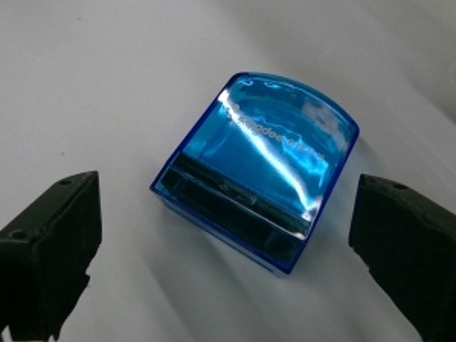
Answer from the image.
Q: would the small blue box at (246, 179) be more than 68 millimetres across
A: No
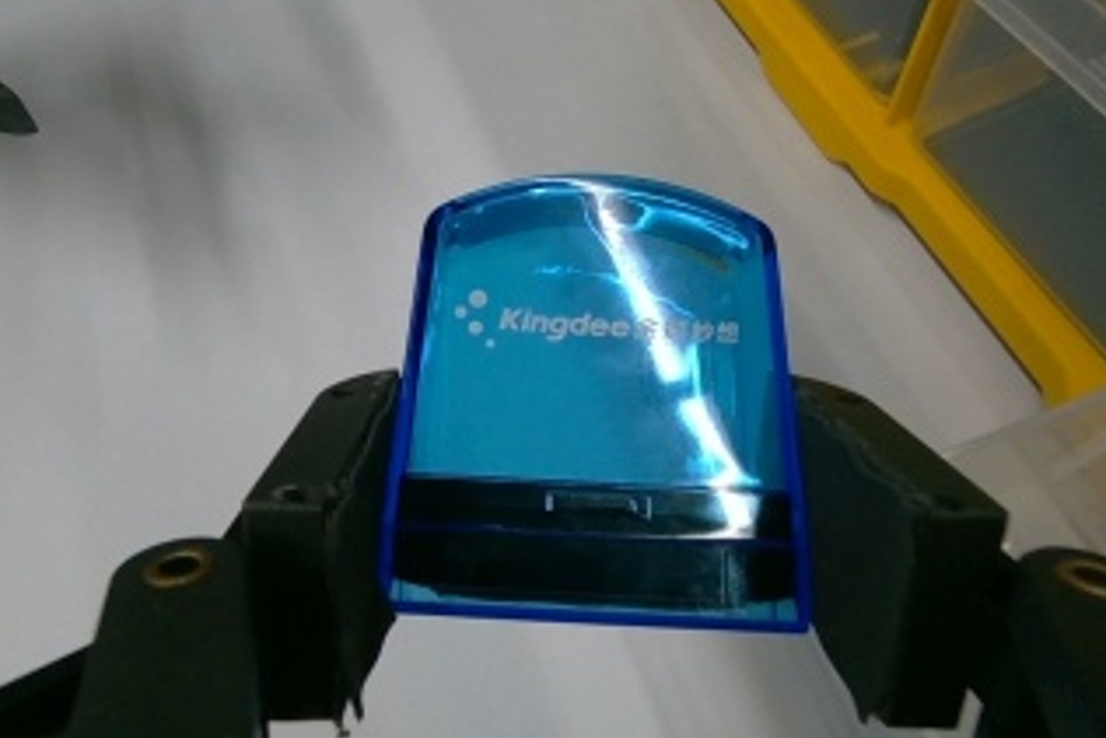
Q: would the blue translucent case at (596, 501) be more than 30 millimetres across
A: Yes
